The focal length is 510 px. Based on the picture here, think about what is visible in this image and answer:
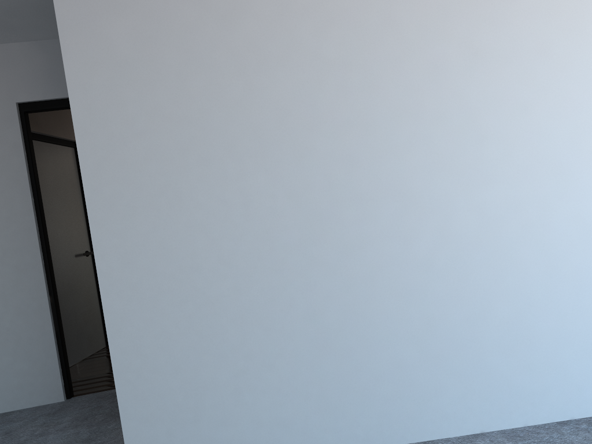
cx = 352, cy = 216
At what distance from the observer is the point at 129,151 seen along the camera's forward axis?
2175mm

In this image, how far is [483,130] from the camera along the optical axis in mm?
2177

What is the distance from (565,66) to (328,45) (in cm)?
102

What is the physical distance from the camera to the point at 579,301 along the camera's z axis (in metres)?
2.20

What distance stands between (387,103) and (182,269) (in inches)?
44.5

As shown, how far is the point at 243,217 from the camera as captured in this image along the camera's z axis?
218 centimetres

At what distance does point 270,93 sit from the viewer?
2170 millimetres

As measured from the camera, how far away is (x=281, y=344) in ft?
7.21

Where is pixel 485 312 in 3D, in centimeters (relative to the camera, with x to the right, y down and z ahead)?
(58, 41, 220)

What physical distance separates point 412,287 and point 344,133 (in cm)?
72

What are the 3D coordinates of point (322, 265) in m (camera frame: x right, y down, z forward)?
(-0.13, 0.21, 2.19)

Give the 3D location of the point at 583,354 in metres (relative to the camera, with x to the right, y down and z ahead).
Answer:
(1.00, 0.60, 2.20)

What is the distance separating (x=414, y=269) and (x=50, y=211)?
3.81 metres

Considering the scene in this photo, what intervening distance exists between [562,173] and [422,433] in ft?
4.20

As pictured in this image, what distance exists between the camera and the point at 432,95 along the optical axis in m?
2.17

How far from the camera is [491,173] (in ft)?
7.16

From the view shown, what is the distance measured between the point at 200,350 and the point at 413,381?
0.93 m

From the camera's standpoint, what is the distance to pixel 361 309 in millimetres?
2194
